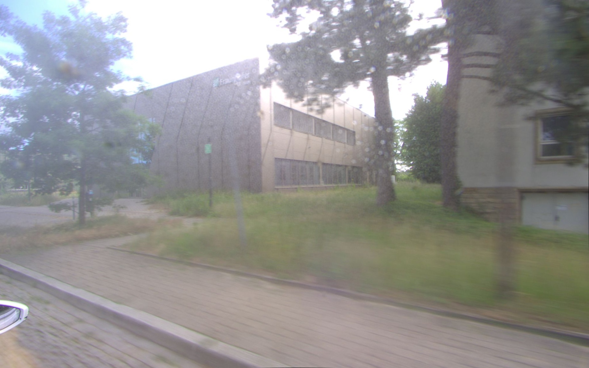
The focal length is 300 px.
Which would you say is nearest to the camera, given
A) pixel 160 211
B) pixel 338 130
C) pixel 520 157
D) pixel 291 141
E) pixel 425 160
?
pixel 520 157

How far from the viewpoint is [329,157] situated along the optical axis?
98.9 feet

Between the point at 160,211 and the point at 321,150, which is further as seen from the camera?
the point at 321,150

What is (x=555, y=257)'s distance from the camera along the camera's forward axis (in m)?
4.76

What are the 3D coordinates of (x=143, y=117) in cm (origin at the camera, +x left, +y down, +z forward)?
(495, -228, 987)

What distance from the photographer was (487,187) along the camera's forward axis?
1409 centimetres

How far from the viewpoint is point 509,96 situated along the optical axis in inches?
122

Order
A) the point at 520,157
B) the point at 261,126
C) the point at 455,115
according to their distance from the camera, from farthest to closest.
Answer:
the point at 261,126 → the point at 520,157 → the point at 455,115

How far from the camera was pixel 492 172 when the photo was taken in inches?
550

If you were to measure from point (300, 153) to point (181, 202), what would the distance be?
39.5 feet

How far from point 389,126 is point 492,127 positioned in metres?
6.10

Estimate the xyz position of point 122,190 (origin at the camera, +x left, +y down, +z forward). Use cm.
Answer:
(545, 3, 952)

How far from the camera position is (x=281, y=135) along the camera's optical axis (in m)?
23.4

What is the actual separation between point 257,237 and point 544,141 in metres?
14.0

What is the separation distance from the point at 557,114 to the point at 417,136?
116ft

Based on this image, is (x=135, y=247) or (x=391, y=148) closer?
(x=135, y=247)

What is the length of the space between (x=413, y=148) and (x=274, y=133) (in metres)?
35.0

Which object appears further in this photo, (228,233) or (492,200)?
(492,200)

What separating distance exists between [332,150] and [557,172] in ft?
65.7

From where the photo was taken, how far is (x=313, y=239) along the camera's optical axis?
5838 mm

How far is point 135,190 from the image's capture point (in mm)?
10597

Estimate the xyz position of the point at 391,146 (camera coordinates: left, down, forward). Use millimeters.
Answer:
(-3695, -1573, 11498)

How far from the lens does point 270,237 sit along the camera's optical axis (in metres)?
5.62
